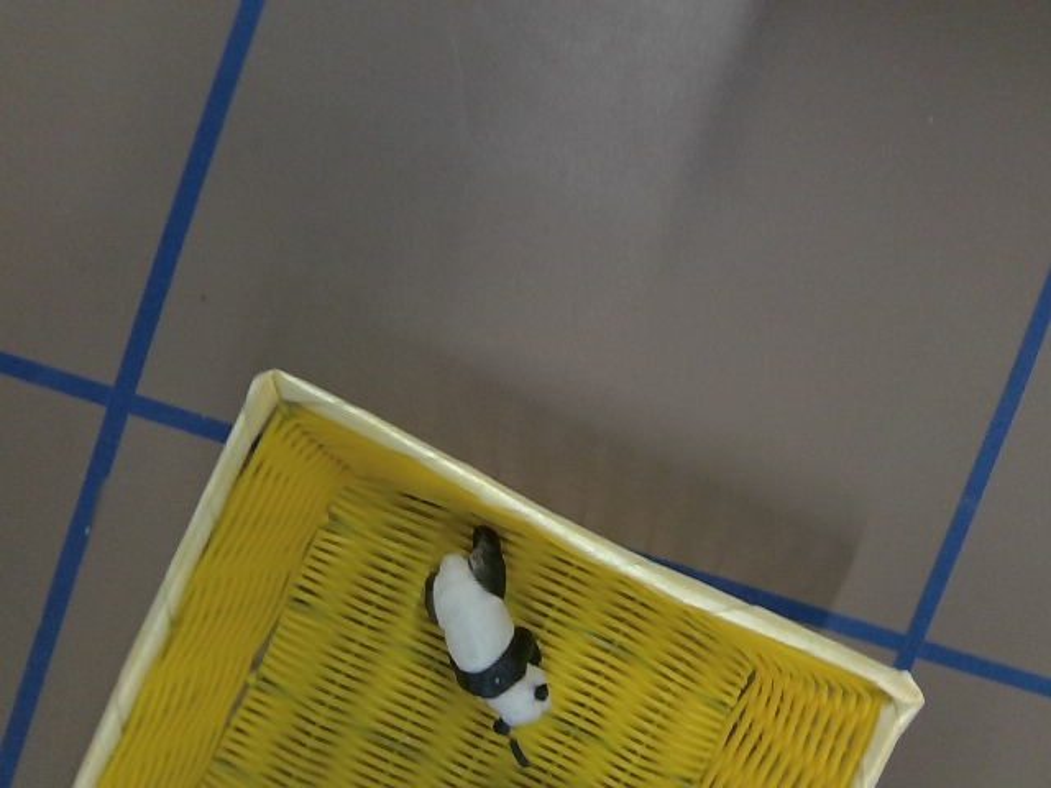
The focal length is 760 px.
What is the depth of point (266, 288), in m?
0.346
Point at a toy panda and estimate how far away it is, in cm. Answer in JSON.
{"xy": [495, 655], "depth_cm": 31.5}
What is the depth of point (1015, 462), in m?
0.377
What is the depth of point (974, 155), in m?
0.362
